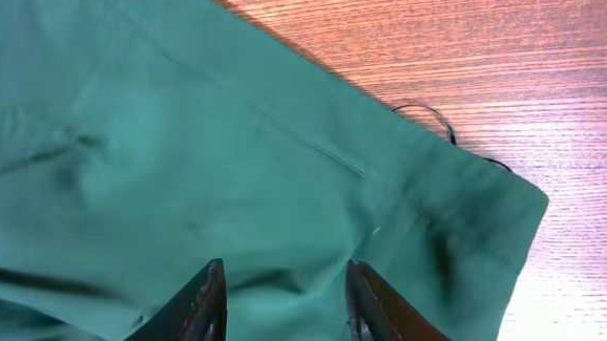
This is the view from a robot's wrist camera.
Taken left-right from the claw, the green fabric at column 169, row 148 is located 78 millimetres to the left.
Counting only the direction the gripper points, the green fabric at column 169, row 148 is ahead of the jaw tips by 120 millimetres.
